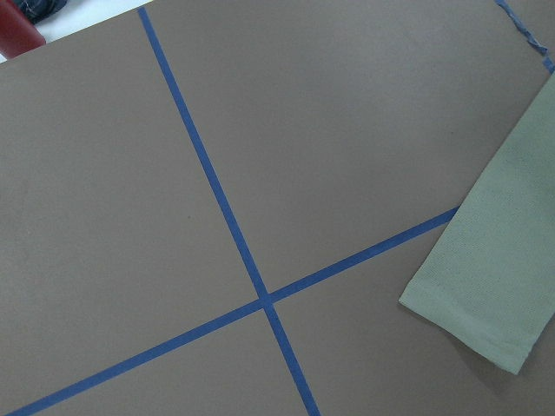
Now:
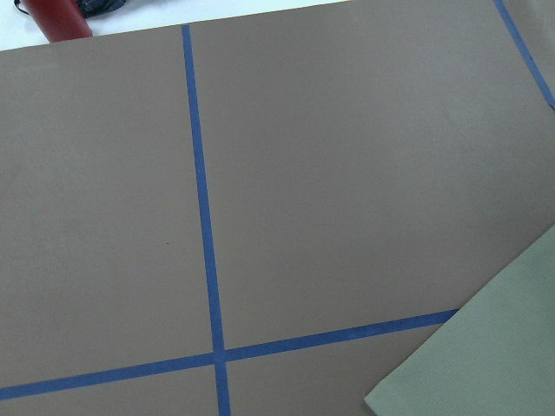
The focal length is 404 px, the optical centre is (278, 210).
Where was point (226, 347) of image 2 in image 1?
[269, 291]
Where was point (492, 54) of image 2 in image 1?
out of view
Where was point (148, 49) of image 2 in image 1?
[112, 40]
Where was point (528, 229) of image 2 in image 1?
[503, 122]
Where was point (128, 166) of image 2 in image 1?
[130, 156]
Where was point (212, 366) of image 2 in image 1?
[262, 310]
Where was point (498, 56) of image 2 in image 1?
out of view
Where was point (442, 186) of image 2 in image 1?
[420, 102]
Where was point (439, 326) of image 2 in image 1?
[446, 224]
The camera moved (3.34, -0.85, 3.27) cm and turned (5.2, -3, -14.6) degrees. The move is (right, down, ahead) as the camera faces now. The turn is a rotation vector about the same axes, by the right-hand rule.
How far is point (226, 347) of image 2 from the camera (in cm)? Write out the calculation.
Same point in image 1: (269, 291)
Lens distortion: small
Corrected for the turn = (269, 291) rotated by (-5.2, 3, 14.6) degrees = (265, 327)
Shift in x = 265 − 226 = 39 px
Pixels from centre = 265 − 278 = -13 px
Depth = (focal length × move right − pixels from centre × move ahead) / shift = (404 × 3.34 − (-13) × 3.27) / 39 = (1349.36 − (-42.51)) / 39 = 1391.87 / 39 = 35.7 cm
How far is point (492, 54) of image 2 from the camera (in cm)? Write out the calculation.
Same point in image 1: out of view, so can't triangulate
Depth by eye ≈ 47.9 cm
